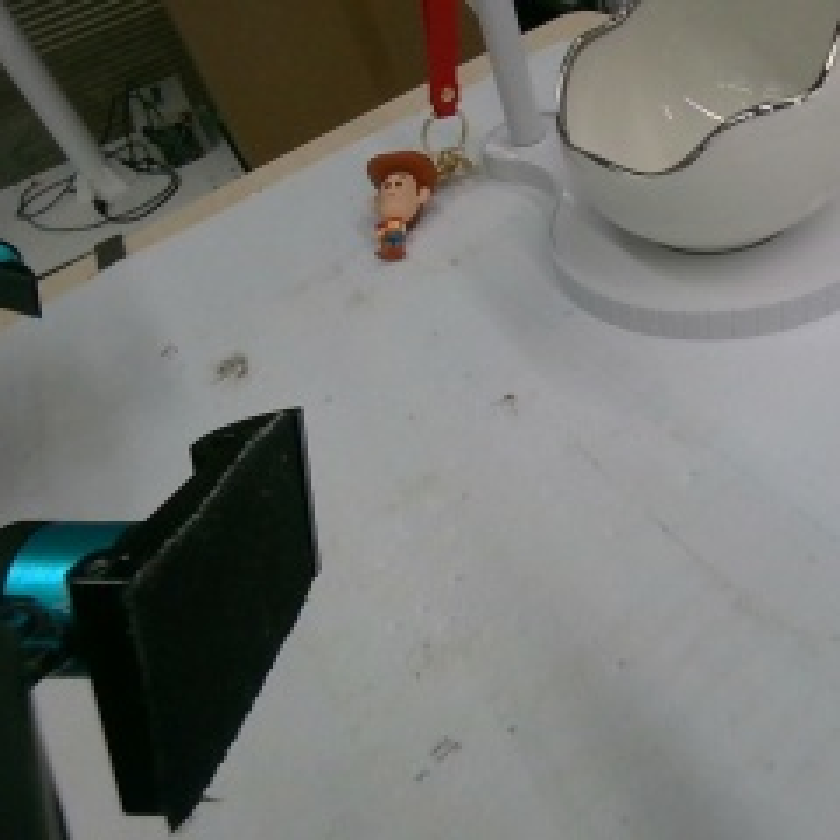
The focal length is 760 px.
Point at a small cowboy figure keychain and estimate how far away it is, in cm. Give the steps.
Pixel: (404, 173)
Edges: (386, 260), (457, 55)
Apparent size = sqrt((457 - 386)^2 + (260 - 55)^2) = 217 px
Physical size: about 11.7 cm
Depth = focal length * physical size / apparent size = 760 * 11.7 / 217 = 41.0 cm
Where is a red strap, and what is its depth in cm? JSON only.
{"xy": [446, 54], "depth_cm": 40.1}
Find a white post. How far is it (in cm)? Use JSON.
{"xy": [43, 85], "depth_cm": 180.9}
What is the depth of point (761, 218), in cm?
29.8
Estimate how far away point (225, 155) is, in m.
1.985
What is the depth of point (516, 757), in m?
0.219
